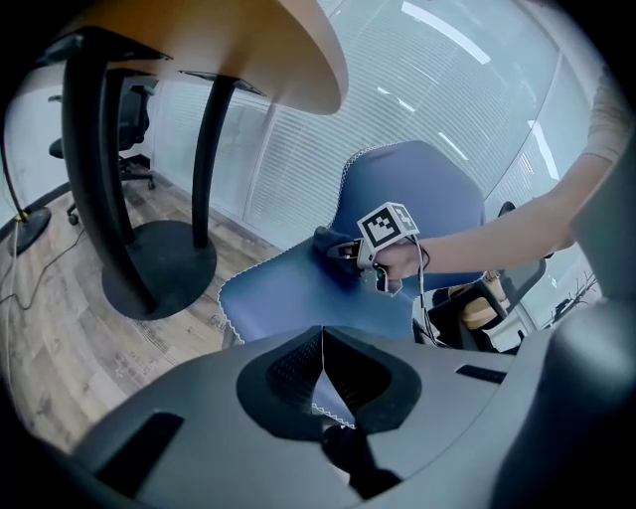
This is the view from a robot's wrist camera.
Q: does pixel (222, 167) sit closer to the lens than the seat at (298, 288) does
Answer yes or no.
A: no
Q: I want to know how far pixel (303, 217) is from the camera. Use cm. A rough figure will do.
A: 78 cm
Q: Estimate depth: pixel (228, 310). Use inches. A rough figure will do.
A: 7 in
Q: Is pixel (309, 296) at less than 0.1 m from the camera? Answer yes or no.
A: no
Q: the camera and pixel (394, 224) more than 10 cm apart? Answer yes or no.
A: yes
